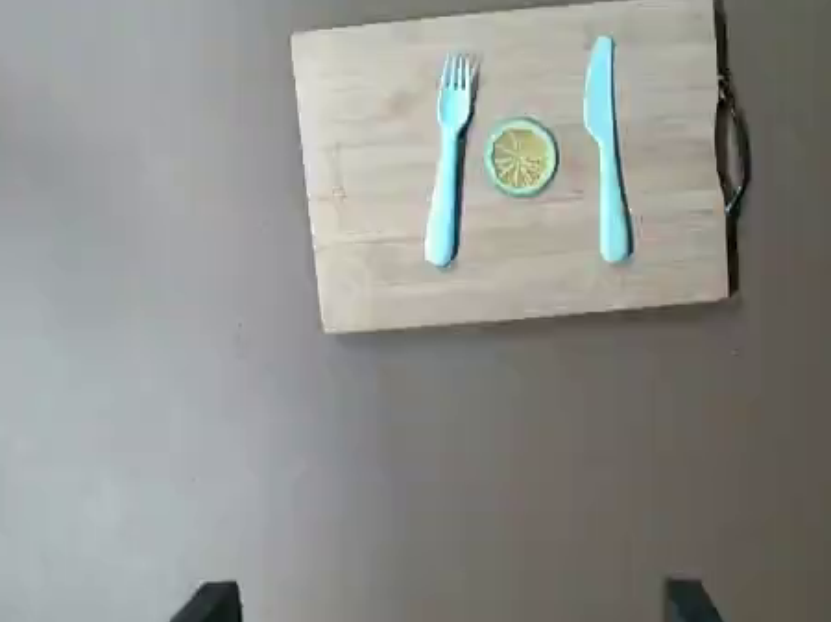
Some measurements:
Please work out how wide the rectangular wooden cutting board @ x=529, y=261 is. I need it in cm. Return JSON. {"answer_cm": 33.0}
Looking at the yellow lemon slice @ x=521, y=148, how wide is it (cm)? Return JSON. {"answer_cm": 5.7}
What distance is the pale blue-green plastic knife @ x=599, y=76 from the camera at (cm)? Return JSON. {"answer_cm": 56.5}
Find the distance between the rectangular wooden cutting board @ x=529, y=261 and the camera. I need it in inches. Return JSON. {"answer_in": 22.8}
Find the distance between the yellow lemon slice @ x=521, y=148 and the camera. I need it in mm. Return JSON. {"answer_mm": 570}
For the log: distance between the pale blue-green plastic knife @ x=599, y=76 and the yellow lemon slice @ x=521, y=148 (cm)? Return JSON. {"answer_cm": 8.3}
